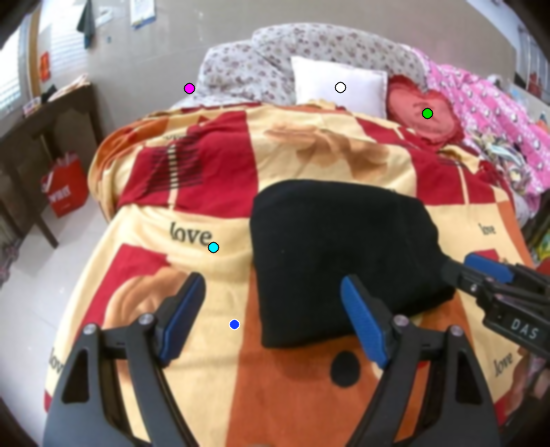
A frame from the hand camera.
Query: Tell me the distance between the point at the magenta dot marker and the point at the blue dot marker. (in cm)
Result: Roughly 130.0 cm
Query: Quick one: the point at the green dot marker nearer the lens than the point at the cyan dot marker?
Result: Nope
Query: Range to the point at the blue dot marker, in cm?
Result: Roughly 17.2 cm
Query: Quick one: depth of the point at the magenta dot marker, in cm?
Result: Roughly 100.1 cm
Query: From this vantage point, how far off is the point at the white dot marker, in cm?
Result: Roughly 64.2 cm
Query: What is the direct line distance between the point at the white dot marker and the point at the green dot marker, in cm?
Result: Roughly 40.3 cm
